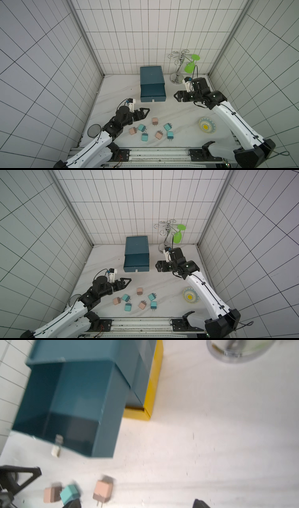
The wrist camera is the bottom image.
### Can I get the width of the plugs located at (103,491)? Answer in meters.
0.046 meters

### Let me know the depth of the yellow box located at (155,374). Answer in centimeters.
35.4 centimeters

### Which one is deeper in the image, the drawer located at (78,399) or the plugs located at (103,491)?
the plugs

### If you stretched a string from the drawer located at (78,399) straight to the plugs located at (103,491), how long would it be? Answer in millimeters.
224 millimeters

